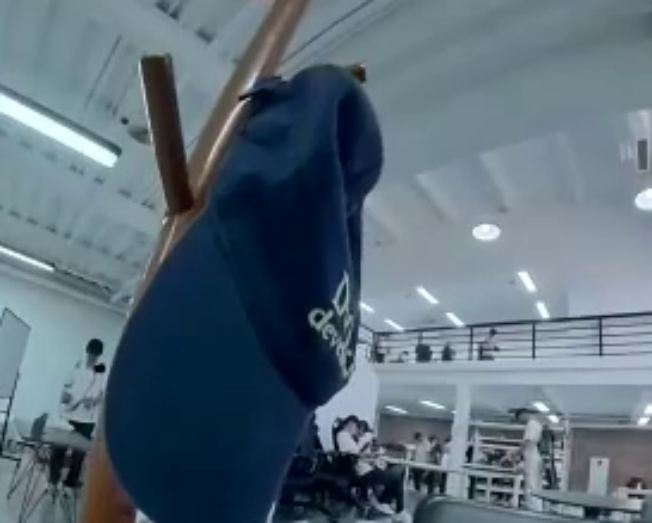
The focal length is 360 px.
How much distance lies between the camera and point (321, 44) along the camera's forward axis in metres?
1.759

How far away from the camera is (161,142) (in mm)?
189

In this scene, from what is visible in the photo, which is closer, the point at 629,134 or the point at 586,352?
the point at 629,134

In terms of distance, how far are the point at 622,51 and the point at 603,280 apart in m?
6.299

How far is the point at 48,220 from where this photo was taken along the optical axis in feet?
12.678

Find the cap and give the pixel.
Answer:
(249, 325)

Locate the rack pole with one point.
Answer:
[194, 182]

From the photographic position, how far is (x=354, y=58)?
1.812 metres

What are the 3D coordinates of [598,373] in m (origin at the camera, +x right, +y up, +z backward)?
(5.364, -1.977, -5.809)

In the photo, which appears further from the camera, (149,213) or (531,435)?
(531,435)

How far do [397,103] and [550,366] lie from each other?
6.739 m

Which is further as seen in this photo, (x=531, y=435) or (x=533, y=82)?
(x=531, y=435)

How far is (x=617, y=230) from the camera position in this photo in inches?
223.41

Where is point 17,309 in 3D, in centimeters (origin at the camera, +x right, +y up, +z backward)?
(-466.2, -50.8, -450.4)

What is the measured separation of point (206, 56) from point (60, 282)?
5088 mm

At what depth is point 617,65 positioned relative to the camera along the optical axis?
133.0 cm

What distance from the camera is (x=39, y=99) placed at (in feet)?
7.108

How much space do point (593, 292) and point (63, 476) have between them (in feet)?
29.839

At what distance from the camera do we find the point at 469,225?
6.383 m
